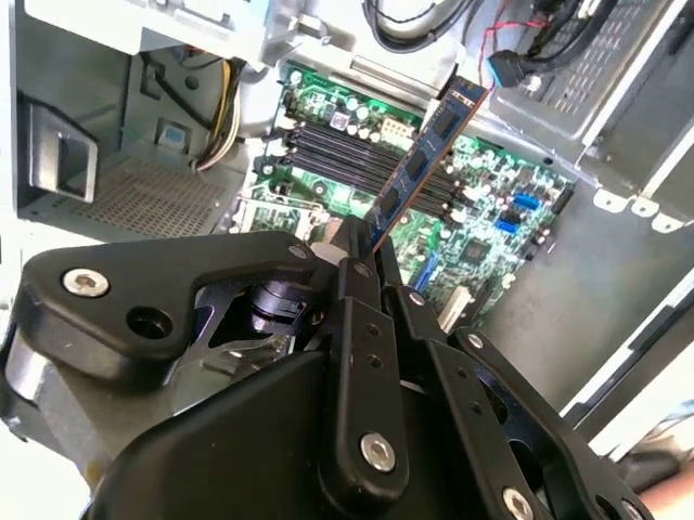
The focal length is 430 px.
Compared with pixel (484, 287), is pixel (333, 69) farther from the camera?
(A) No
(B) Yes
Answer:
A
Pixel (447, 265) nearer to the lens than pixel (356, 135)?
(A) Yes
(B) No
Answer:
B
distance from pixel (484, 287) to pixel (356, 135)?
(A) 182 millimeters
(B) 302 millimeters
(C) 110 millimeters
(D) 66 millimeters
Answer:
A
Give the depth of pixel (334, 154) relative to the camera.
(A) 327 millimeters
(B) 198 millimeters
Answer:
A
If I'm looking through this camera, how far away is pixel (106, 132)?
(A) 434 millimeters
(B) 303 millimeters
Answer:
B
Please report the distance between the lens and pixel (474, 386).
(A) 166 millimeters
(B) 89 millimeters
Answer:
B
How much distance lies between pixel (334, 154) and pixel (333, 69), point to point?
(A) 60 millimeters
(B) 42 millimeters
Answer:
A
